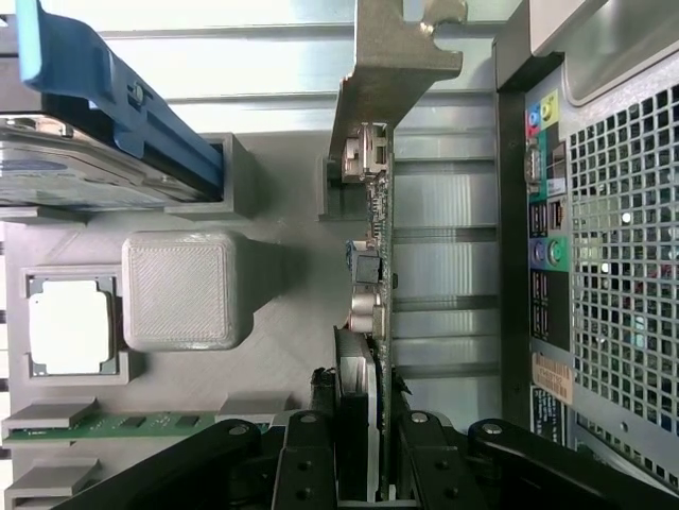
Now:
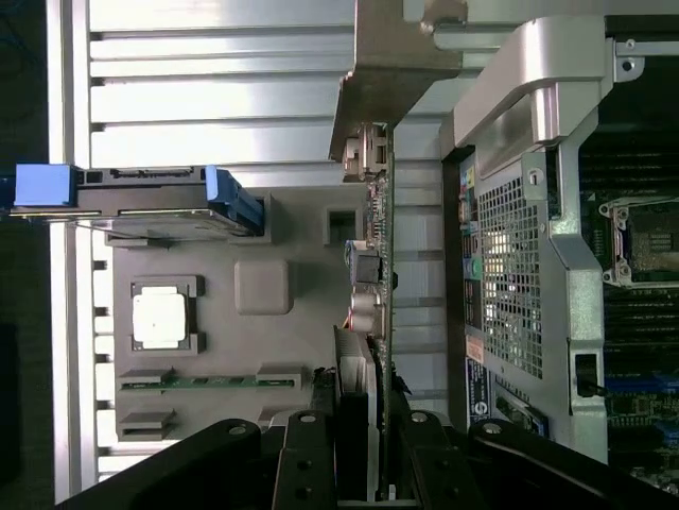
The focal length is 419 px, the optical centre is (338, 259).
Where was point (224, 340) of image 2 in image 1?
[171, 359]
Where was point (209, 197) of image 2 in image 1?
[24, 74]
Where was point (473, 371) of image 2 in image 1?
[541, 406]
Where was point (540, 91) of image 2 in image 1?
out of view
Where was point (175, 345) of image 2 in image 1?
[95, 369]
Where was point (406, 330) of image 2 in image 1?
[438, 344]
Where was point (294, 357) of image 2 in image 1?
[276, 383]
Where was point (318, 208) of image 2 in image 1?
[311, 163]
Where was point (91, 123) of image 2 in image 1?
out of view
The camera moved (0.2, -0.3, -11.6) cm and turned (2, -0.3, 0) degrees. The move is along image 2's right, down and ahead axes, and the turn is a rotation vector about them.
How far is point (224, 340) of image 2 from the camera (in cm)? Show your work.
In image 1: (171, 359)
Lens distortion: small
With the camera's turn undone = (171, 359) rotated by (-2, 0.3, 0) degrees = (172, 374)
Disparity in x = 172 − 224 = -52 px
Pixels from centre = 172 − 338 = -166 px
Depth = (focal length × move right − pixels from centre × move ahead) ÷ disparity = (419 × 0.2 − (-166) × (-11.6)) ÷ (-52) = (83.8 − 1925.6) ÷ (-52) = -1841.8 ÷ (-52) = 35.4 cm
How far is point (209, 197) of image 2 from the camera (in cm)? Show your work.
In image 1: (24, 74)
Lens distortion: small
With the camera's turn undone = (24, 74) rotated by (-2, 0.3, 0) degrees = (32, 92)
Disparity in x = 32 − 209 = -177 px
Pixels from centre = 32 − 338 = -306 px
Depth = (focal length × move right − pixels from centre × move ahead) ÷ disparity = (419 × 0.2 − (-306) × (-11.6)) ÷ (-177) = (83.8 − 3549.6) ÷ (-177) = -3465.8 ÷ (-177) = 19.6 cm
